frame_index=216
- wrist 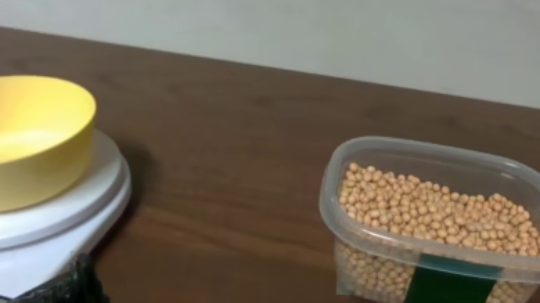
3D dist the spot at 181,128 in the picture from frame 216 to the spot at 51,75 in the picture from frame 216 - 21 cm.
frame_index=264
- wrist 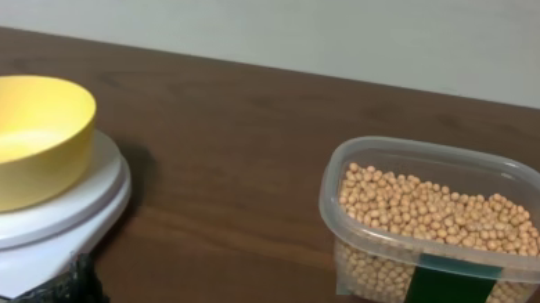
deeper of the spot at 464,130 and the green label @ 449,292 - The spot at 464,130.
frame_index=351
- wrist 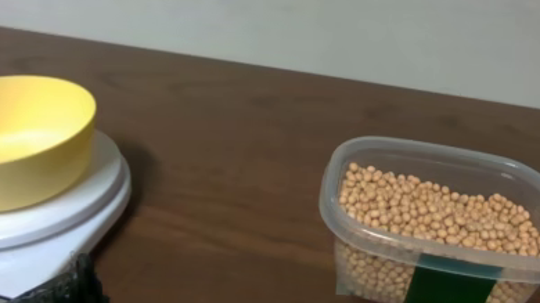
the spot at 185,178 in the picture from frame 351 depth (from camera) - 40 cm.
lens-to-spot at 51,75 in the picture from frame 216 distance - 57 cm.
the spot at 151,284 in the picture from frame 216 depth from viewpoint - 31 cm.
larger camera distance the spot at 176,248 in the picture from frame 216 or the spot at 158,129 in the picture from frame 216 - The spot at 158,129 in the picture from frame 216.
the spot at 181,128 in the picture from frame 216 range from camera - 47 cm.
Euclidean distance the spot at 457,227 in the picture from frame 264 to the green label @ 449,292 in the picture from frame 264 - 4 cm.
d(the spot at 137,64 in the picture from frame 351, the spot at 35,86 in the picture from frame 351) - 27 cm.
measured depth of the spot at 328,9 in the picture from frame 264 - 56 cm.
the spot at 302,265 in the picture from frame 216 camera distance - 32 cm.
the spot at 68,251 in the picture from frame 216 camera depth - 29 cm.
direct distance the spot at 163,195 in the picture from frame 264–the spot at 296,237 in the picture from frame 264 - 12 cm.
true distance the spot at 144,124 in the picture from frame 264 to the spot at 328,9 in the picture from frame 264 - 26 cm.
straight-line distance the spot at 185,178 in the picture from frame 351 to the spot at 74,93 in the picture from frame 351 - 11 cm.
